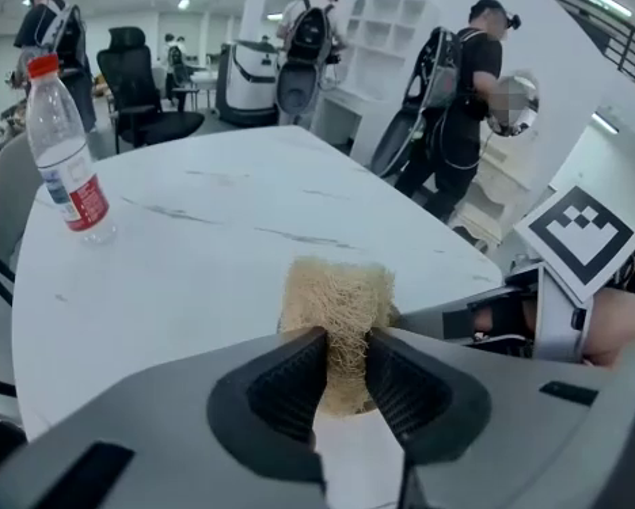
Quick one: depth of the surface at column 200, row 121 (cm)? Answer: About 122.8 centimeters.
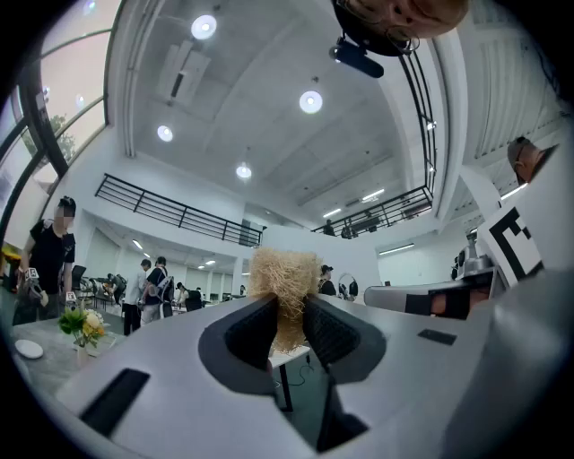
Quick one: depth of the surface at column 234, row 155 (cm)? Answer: About 488.8 centimeters.
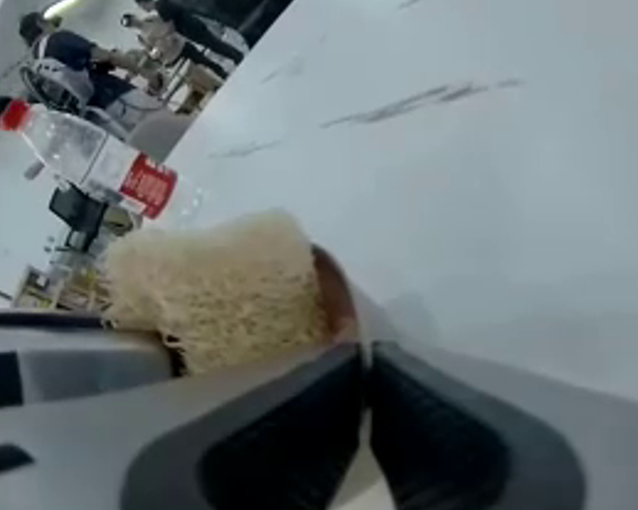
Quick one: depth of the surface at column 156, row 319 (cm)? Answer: About 10.9 centimeters.
